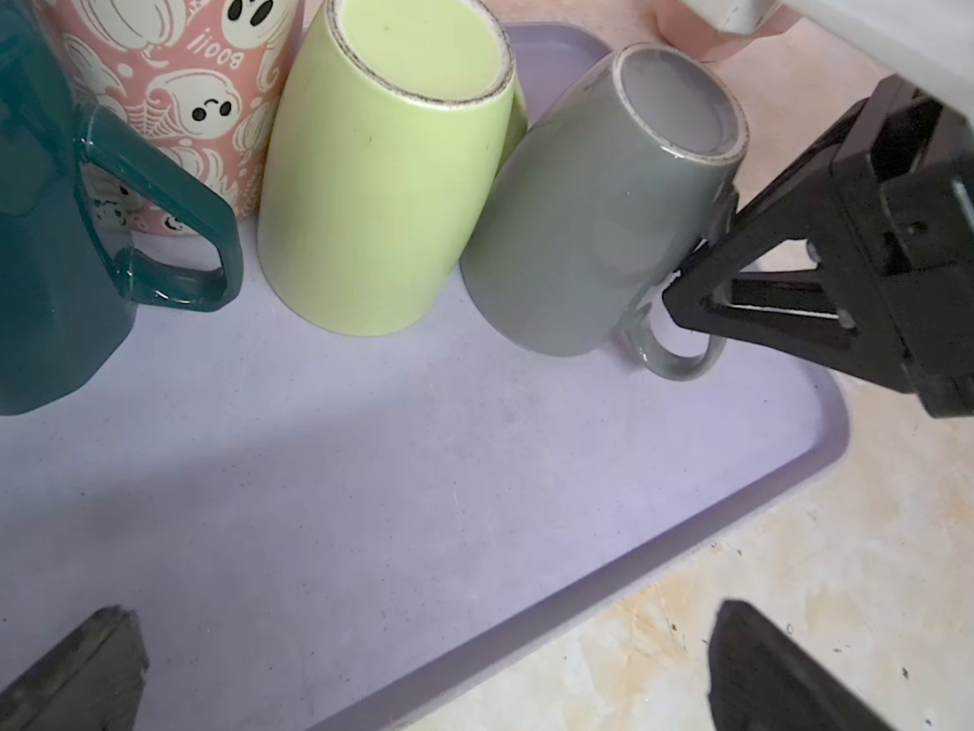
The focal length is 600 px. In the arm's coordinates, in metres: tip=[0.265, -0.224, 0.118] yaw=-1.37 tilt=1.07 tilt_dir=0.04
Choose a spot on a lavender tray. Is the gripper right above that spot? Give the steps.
Lavender tray: at (296, 486)
Spot straight below the gripper: (319, 676)
Offset right in the picture: about -0.013 m
Offset up in the picture: about 0.052 m
Picture right, in the arm's axes = (cos(yaw), sin(yaw)) = (cos(-1.37), sin(-1.37)) = (0.199, -0.980)
Picture up, in the arm's axes = (-sin(yaw), cos(yaw)) = (0.980, 0.199)
Move = offset right * picture right + offset up * picture up = -0.013 * (0.199, -0.980) + 0.052 * (0.980, 0.199) = (0.048, 0.023) m
Goal = tip + move = (0.265, -0.224) + (0.048, 0.023) = (0.313, -0.201) m
Distance to move = sqrt(0.048^2 + 0.023^2) = 0.053 m
Lined up (within 0.02 m)? 0.053 >= 0.02, so no
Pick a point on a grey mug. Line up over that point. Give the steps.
Grey mug: at (598, 199)
Spot straight below the gripper: (319, 676)
Offset right in the picture: about 0.069 m
Offset up in the picture: about 0.126 m
Picture right, in the arm's axes = (cos(yaw), sin(yaw)) = (cos(-1.37), sin(-1.37)) = (0.199, -0.980)
Picture up, in the arm's axes = (-sin(yaw), cos(yaw)) = (0.980, 0.199)
Move = offset right * picture right + offset up * picture up = 0.069 * (0.199, -0.980) + 0.126 * (0.980, 0.199) = (0.137, -0.043) m
Goal = tip + move = (0.265, -0.224) + (0.137, -0.043) = (0.402, -0.267) m
Distance to move = sqrt(0.137^2 + (-0.043)^2) = 0.144 m
Already lined up (within 0.02 m)? 0.144 >= 0.02, so no
